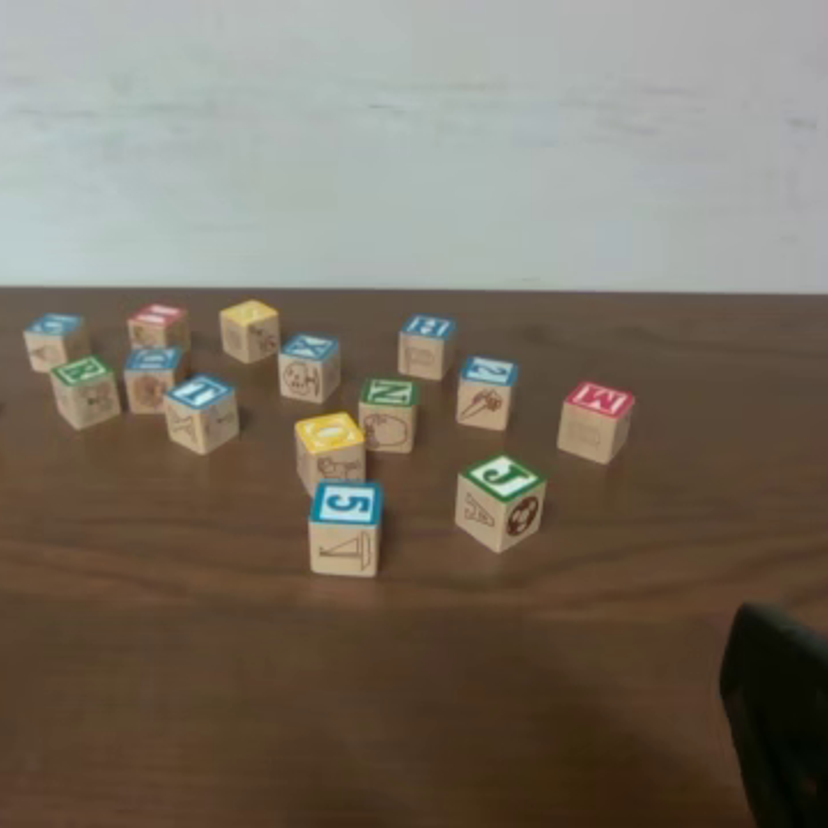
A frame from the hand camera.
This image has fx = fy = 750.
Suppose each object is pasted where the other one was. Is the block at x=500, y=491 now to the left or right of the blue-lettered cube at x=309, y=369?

left

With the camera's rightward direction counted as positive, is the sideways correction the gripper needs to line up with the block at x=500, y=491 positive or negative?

positive

